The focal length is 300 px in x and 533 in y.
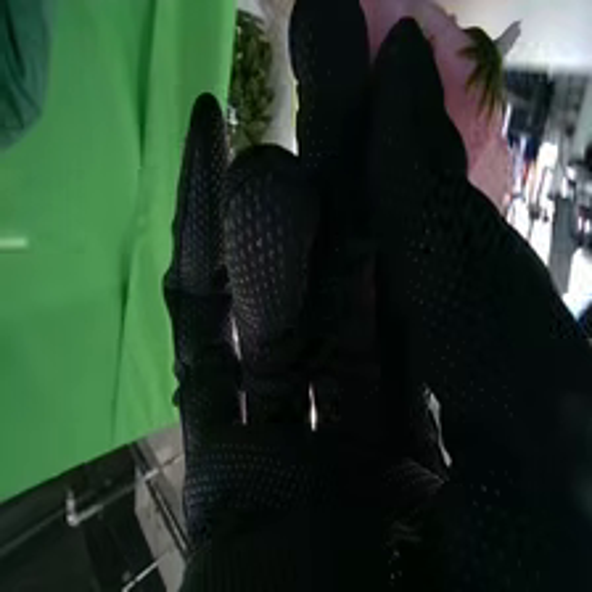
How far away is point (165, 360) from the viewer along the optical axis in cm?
108.1

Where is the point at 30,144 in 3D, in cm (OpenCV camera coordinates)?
(-65.8, -20.7, 72.6)

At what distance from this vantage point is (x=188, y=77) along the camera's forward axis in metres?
0.881

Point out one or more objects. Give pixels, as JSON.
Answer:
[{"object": "pink flower", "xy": [487, 151]}]

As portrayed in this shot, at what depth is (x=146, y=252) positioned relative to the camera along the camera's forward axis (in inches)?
38.29

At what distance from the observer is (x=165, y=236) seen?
3.216 ft

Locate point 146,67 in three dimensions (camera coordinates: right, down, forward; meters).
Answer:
(-0.435, -0.365, 0.848)

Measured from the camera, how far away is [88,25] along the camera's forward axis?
2.451 feet

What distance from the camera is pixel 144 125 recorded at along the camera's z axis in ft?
2.910

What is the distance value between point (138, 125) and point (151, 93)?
0.069 meters

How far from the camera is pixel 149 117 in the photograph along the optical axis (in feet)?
2.901

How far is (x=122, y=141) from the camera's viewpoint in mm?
872
